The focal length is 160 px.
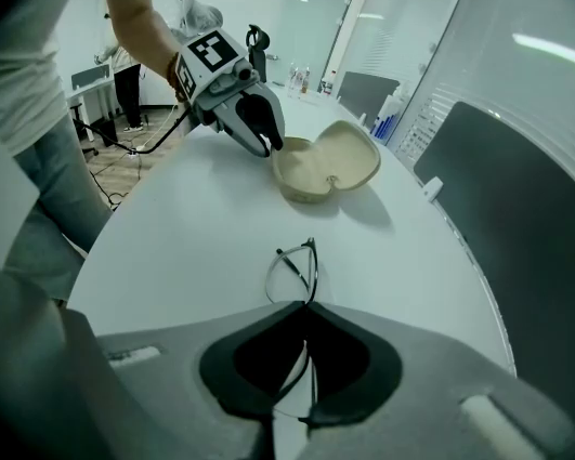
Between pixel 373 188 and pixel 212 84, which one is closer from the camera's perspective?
pixel 212 84

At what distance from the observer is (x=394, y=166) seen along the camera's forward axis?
41.3 centimetres

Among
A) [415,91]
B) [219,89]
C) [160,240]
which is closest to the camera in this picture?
[160,240]

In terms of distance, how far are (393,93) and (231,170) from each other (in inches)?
25.79

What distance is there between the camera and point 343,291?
0.512ft

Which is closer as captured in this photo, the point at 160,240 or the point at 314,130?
the point at 160,240

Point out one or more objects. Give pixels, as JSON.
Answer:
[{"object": "glasses case", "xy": [322, 163]}]

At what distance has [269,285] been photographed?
0.149 metres

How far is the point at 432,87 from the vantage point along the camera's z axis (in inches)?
11.38

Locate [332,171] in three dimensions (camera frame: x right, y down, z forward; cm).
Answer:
(7.1, -9.3, 24.2)

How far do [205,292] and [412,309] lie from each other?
0.720 feet

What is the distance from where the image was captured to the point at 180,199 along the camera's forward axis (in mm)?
186

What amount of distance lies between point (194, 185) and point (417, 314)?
326 mm

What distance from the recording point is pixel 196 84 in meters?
0.151

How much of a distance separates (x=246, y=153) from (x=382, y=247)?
27.4 cm

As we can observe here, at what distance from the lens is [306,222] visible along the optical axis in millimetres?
204

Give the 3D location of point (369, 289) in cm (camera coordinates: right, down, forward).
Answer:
(8.9, 6.7, 16.1)

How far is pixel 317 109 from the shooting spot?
659mm
